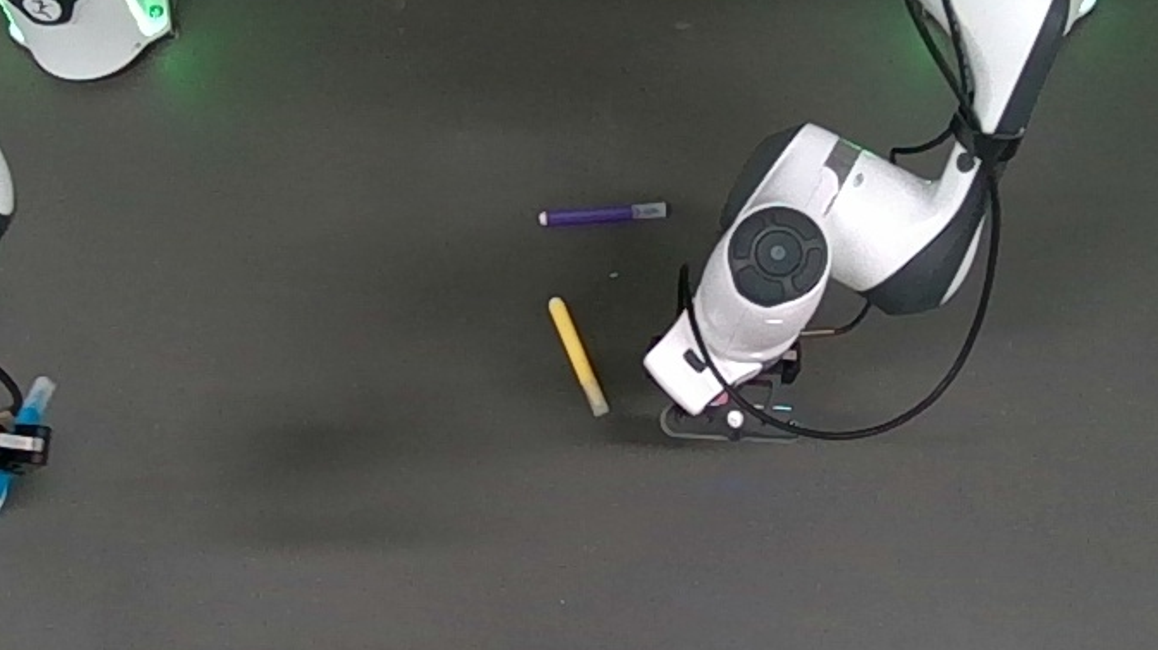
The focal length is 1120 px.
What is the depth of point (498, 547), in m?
1.064
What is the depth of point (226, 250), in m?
1.186
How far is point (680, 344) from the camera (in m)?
0.908
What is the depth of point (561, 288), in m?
1.152
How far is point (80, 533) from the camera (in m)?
1.079
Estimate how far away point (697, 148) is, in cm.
120.3
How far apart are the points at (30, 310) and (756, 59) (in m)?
0.825
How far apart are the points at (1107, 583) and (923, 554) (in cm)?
16.3
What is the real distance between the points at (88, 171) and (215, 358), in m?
0.274
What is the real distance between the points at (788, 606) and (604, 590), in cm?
16.9
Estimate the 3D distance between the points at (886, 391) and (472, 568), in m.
0.439
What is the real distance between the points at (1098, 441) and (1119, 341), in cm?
10.9
